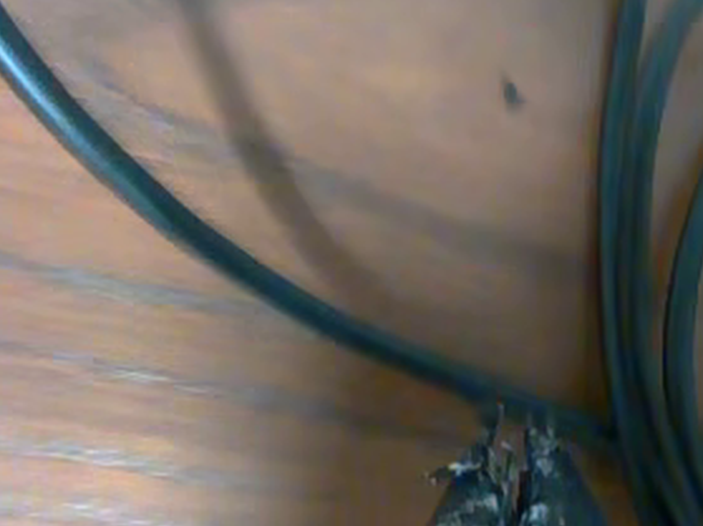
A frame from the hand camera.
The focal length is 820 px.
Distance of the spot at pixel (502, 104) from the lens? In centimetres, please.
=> 13.8
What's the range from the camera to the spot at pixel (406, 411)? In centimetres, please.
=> 12.8
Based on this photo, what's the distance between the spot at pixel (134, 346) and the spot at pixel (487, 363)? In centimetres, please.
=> 5.4
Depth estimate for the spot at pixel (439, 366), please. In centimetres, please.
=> 12.9
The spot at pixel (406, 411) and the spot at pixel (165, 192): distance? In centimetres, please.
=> 5.1
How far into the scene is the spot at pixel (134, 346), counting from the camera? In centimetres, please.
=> 13.0
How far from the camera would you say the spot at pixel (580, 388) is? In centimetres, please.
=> 12.9
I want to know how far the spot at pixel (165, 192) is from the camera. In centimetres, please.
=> 13.4
